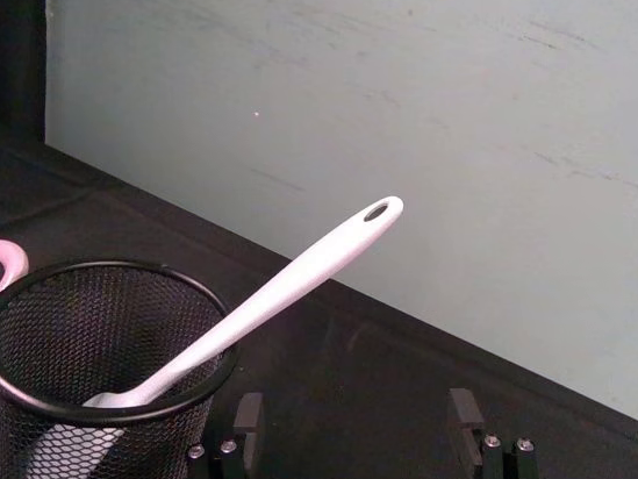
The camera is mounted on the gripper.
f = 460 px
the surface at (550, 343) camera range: 28.3 in
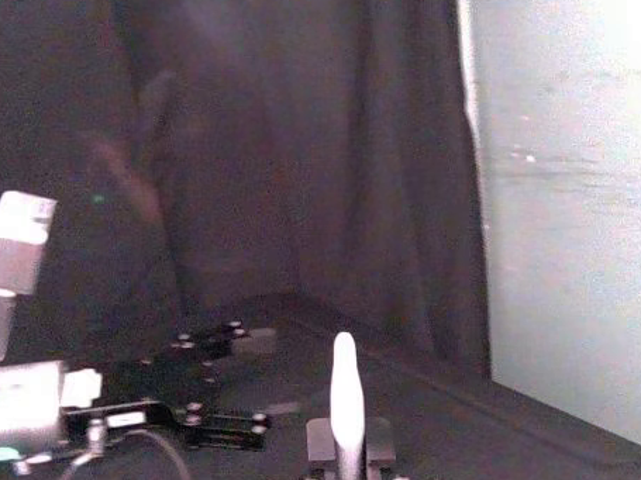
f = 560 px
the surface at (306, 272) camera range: 36.2 in
